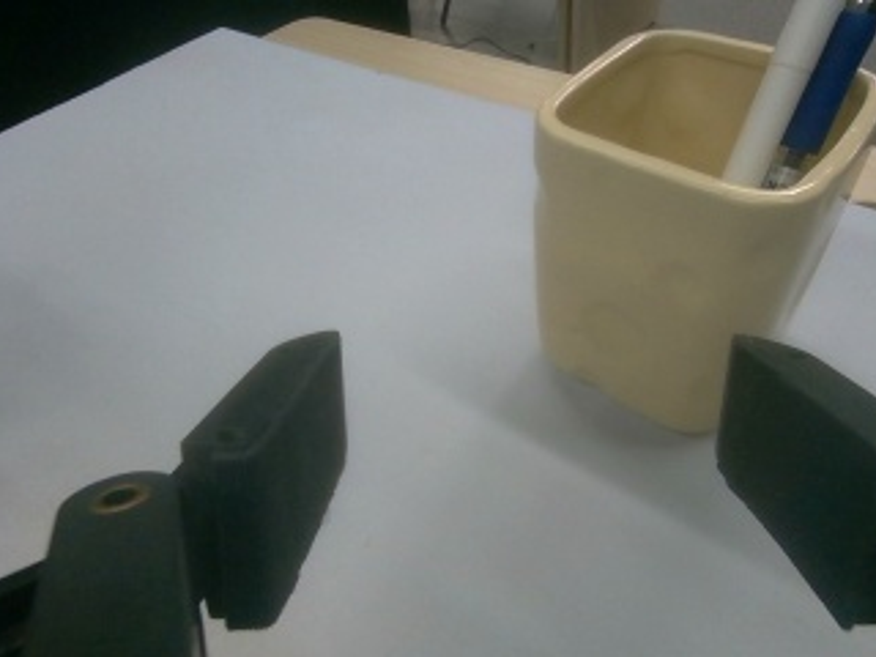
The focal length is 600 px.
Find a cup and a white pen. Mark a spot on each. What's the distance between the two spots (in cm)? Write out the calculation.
Cup: pixel (663, 275), depth: about 17.0 cm
White pen: pixel (776, 94), depth: about 17.7 cm
Difference across the image: about 6.5 cm
Depth difference = 17.7 - 17.0 = 0.7 cm
Distance = sqrt(difference across the image^2 + depth difference^2) = sqrt(6.5^2 + 0.7^2) = 6.5 cm
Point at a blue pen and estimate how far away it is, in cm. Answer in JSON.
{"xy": [839, 69], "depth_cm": 17.1}
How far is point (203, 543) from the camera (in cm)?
6.6
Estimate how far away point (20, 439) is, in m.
0.249
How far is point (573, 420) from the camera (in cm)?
23.3
